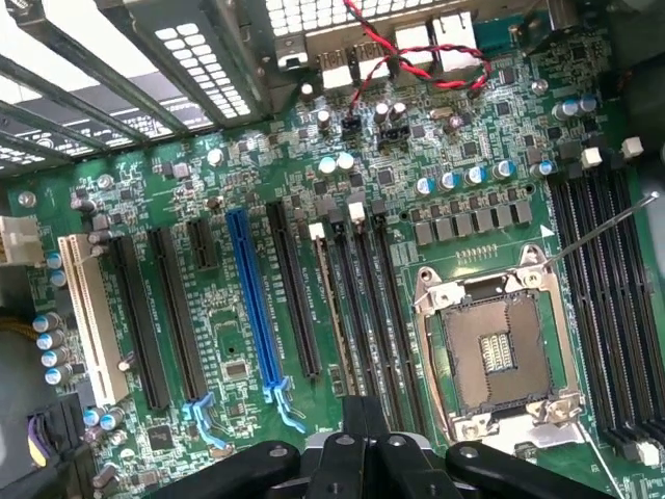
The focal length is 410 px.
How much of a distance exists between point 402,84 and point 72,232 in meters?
0.188

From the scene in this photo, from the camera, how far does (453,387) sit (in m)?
0.214

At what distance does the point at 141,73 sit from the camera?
5.61 inches

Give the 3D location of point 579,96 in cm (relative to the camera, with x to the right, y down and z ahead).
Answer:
(12.9, -8.2, 21.1)

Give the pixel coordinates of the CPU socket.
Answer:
(493, 347)

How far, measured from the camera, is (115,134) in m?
0.195

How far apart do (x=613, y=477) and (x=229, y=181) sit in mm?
256

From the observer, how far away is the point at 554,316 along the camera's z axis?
8.40 inches

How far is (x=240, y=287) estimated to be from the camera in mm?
215

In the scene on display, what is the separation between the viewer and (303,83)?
0.685 feet

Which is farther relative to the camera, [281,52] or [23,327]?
[23,327]

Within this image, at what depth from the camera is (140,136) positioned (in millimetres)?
200

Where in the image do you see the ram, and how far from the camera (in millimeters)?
(335, 312), 211 millimeters

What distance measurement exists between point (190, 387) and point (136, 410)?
36 mm

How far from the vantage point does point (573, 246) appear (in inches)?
7.23

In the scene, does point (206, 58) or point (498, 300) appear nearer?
point (206, 58)

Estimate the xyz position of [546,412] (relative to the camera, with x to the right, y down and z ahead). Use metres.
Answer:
(0.112, 0.083, 0.212)

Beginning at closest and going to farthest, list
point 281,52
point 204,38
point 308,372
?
point 204,38, point 281,52, point 308,372

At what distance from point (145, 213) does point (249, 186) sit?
0.056 metres
